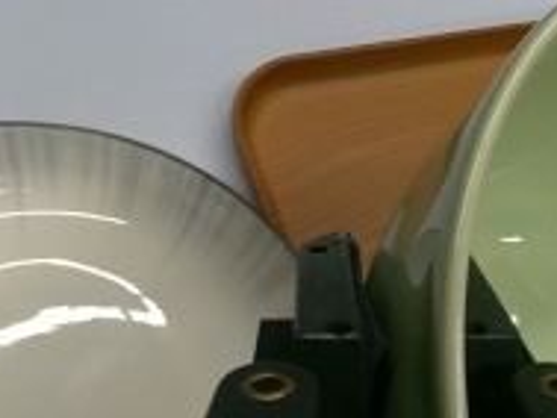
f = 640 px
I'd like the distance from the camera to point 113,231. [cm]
20.8 cm
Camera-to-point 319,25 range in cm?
28.1 cm
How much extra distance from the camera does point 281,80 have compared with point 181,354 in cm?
5.8 cm
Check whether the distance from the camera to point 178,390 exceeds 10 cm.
Yep
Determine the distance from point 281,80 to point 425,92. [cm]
6.5 cm
